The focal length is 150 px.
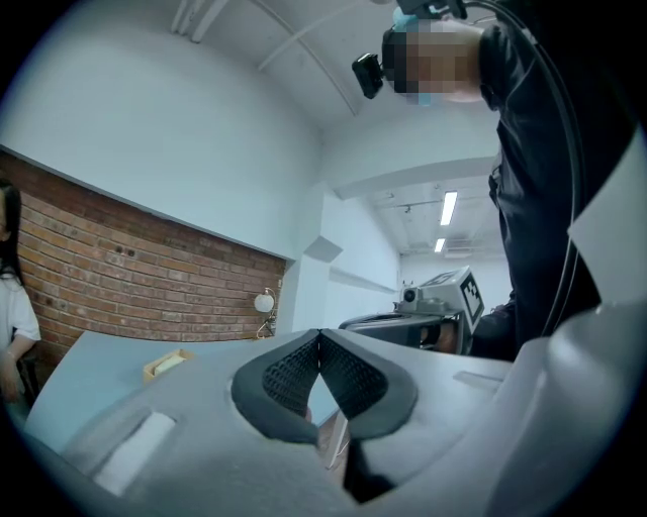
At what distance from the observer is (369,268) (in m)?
2.786

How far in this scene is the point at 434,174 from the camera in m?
0.992

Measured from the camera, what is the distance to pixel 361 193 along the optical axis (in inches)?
56.25

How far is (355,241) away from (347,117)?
1.728m

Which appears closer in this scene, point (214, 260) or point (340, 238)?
point (214, 260)

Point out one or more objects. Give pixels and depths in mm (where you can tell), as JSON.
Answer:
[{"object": "holder", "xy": [167, 365]}, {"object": "lamp", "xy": [263, 299], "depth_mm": 1009}]

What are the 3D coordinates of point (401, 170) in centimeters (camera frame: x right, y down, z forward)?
(65.4, -70.8, 104.6)

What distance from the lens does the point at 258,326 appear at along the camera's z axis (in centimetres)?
111.1

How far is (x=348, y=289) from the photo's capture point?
239.0 cm

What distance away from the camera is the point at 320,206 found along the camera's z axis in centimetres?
126.6

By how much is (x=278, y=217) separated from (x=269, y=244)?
0.774 feet

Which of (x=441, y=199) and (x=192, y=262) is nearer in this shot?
(x=192, y=262)

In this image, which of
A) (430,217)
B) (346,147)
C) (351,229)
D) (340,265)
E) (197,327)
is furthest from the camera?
(430,217)

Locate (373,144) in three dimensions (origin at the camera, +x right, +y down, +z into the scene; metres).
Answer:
(0.515, -1.102, 1.244)

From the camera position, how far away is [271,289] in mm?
1243

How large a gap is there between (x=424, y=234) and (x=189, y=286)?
17.195ft

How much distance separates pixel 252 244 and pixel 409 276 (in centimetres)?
594.2

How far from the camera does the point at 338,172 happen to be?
1.412m
